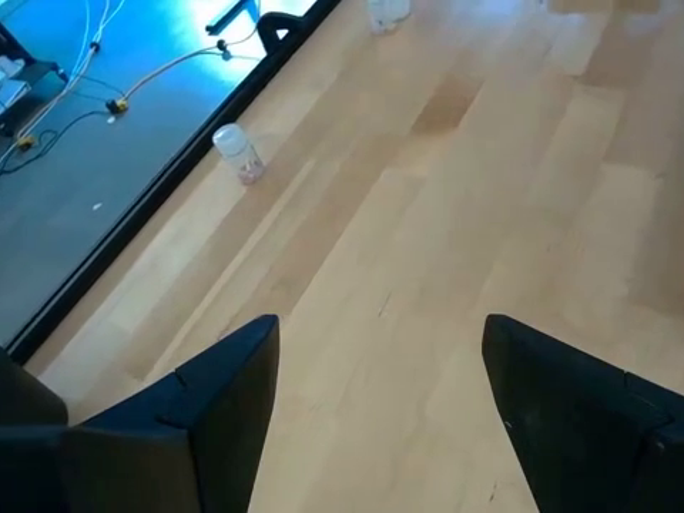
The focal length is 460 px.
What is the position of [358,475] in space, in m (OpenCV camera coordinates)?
(0.011, 0.149, 0.313)

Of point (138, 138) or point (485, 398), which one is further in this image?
point (138, 138)

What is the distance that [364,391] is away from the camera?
1.140 ft

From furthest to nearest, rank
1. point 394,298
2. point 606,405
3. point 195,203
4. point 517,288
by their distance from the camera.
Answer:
point 195,203, point 394,298, point 517,288, point 606,405

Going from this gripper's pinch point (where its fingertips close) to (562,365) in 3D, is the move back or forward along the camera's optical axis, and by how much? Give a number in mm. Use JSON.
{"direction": "back", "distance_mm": 33}

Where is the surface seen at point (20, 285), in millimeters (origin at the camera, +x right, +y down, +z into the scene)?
(-1436, 130, 2027)

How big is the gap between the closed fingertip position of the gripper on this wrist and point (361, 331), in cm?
27.1

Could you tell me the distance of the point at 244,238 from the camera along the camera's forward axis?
1.575ft

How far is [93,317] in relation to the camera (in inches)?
18.72

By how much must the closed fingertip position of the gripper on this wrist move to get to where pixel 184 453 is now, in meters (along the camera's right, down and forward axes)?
(-0.029, 0.005, -0.051)

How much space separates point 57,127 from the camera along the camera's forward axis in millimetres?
2866

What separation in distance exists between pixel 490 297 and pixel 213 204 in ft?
1.067

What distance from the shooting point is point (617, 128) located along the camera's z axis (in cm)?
42.5

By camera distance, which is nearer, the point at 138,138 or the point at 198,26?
the point at 138,138

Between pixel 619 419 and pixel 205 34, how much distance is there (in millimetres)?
3483

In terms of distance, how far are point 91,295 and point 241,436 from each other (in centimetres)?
48.8

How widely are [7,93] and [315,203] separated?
11.894 feet

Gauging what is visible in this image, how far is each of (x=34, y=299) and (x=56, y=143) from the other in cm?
125.8

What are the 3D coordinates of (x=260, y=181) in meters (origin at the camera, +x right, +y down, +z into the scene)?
(-0.093, -0.085, 0.526)

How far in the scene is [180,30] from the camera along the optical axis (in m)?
3.209

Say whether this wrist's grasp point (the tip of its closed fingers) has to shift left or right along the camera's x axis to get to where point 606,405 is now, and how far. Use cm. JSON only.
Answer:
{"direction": "right", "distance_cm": 2.8}

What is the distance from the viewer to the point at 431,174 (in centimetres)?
45.8

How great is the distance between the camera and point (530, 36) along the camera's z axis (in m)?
0.540

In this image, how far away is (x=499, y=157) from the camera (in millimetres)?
445

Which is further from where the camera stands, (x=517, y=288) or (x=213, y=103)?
(x=213, y=103)

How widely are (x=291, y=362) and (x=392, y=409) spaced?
94 millimetres

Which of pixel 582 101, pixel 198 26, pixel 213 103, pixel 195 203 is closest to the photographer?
pixel 582 101
